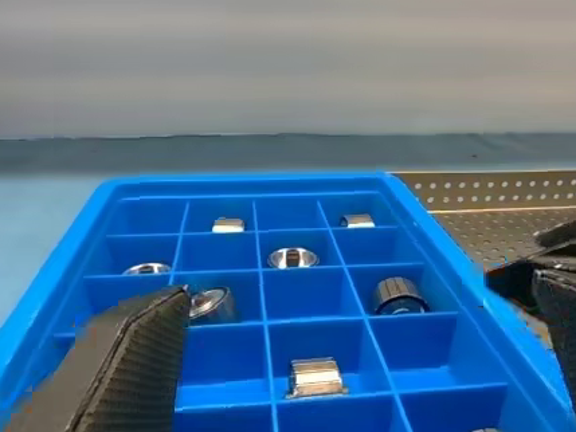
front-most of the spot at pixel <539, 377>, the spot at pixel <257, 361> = The spot at pixel <539, 377>.
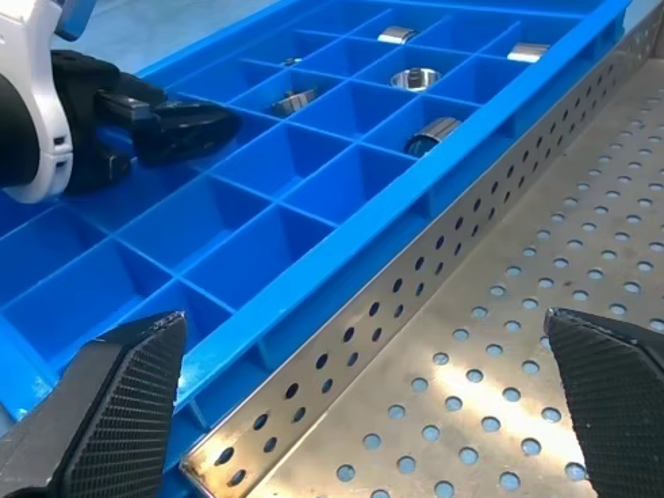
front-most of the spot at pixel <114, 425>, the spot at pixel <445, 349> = The spot at pixel <114, 425>.
